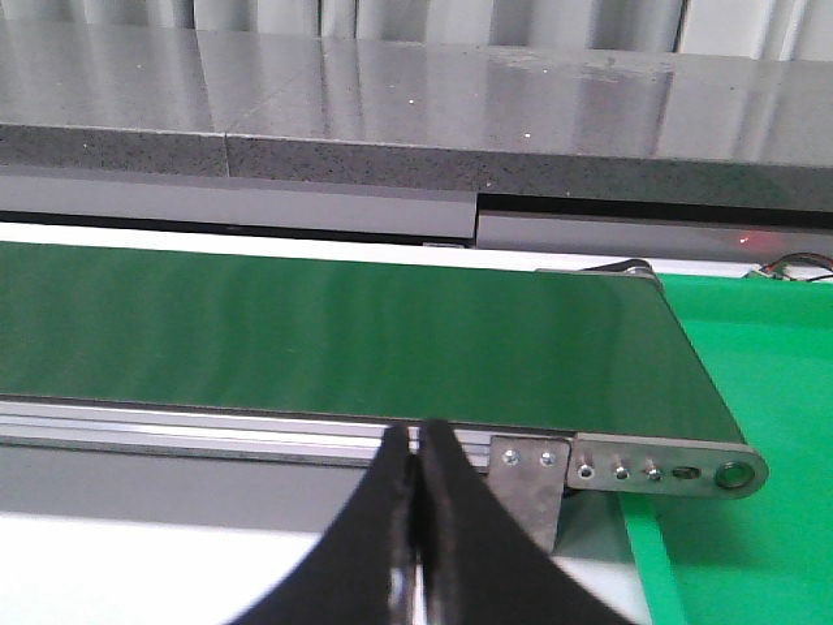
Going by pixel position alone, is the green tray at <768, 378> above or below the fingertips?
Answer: above
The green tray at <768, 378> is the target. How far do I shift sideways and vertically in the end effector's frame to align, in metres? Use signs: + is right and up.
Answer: +0.231, -0.130
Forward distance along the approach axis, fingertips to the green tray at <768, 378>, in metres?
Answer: 0.287
